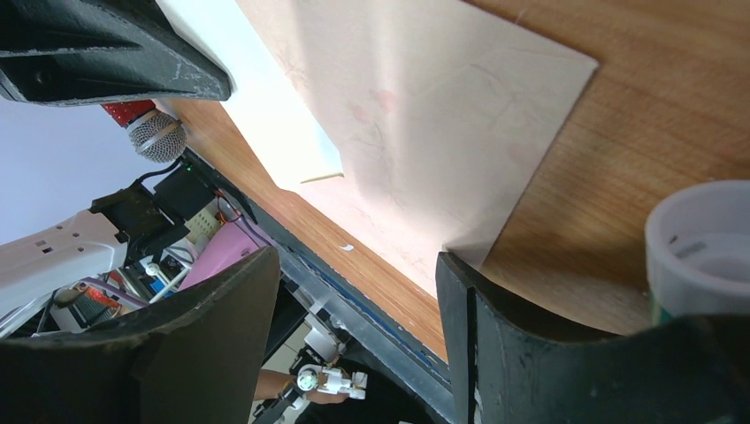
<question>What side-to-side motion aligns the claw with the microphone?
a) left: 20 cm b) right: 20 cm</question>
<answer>a</answer>
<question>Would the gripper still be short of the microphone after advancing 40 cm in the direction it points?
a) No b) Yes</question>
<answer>a</answer>
